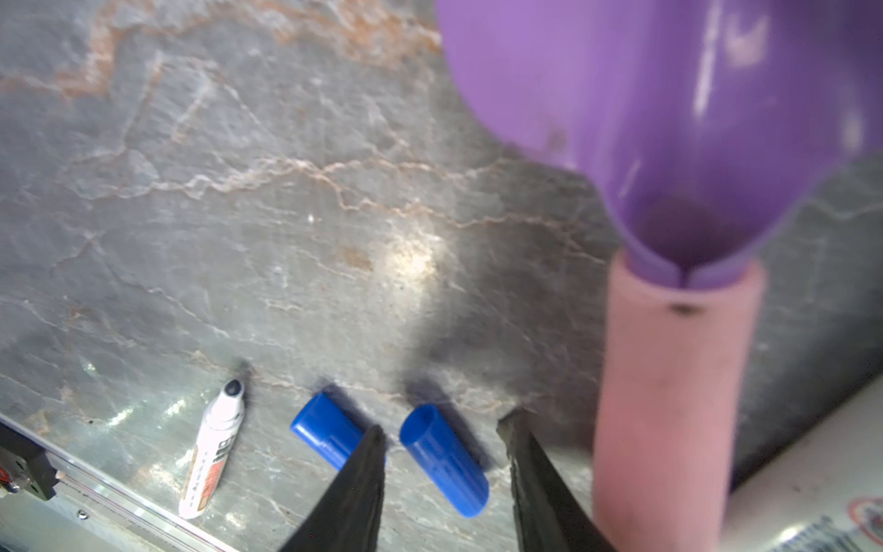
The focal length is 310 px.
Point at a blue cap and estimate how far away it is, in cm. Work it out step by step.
Pixel: (430, 441)
Opposite edges: (411, 414), (481, 510)
Apparent size = √((481 − 411)² + (510 − 414)²) = 119 px
Physical size ≈ 3.9 cm
Depth = focal length × physical size ÷ apparent size = 310 × 3.9 ÷ 119 = 10.2 cm
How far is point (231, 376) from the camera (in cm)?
12.4
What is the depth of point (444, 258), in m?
0.077
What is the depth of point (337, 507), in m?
0.062
